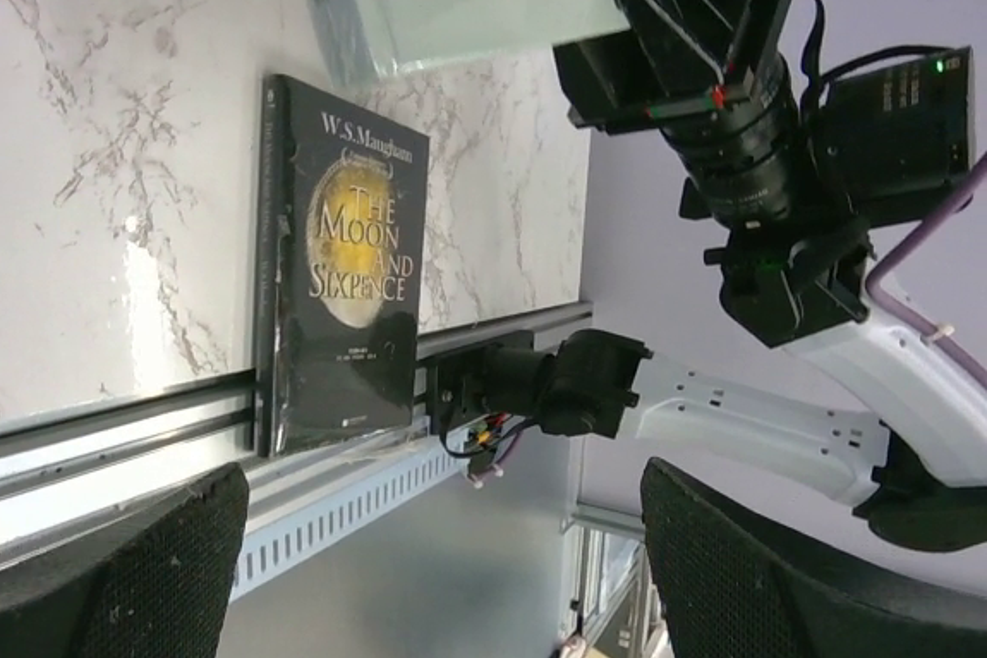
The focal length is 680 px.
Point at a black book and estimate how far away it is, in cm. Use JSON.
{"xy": [344, 167], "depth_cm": 41.4}
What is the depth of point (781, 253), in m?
0.35
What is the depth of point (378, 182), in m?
0.44
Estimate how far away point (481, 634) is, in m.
0.74
